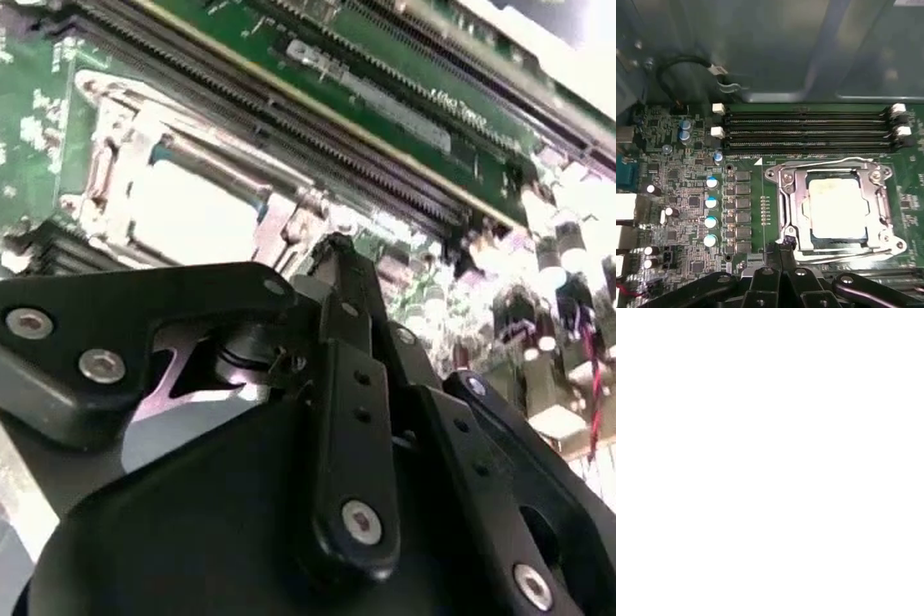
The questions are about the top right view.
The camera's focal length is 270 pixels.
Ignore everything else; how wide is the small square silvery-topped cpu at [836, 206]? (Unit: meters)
0.049m.
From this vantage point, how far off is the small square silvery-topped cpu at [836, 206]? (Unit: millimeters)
198mm.
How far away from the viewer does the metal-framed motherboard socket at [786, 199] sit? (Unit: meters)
0.201m.
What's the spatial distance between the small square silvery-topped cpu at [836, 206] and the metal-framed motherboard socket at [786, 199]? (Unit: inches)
1.5in.
